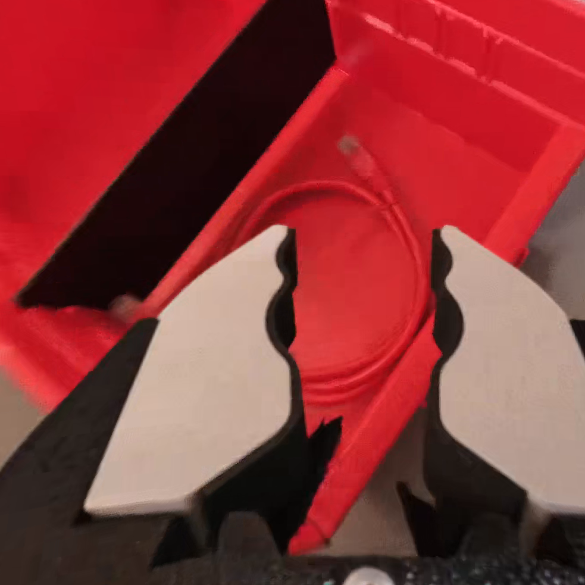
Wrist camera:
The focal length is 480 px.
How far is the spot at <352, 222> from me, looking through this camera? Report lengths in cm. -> Its depth is about 26.1 centimetres.
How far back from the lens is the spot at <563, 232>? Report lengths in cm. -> Close to 23.1 centimetres.
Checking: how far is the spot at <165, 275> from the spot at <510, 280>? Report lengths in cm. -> Looks like 21.3 centimetres.
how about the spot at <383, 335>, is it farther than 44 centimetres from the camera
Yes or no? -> no
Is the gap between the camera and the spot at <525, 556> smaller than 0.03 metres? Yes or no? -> no
